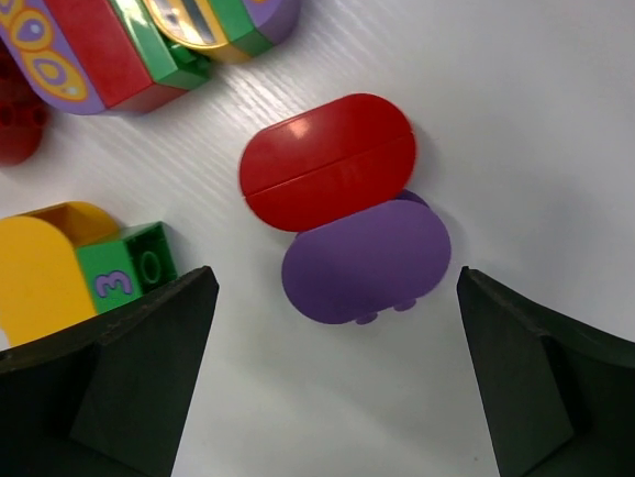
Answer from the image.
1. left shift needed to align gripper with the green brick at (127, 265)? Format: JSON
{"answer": true}
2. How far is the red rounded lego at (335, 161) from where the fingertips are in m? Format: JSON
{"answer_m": 0.042}
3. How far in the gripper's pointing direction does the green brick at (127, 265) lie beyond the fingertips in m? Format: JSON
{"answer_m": 0.010}
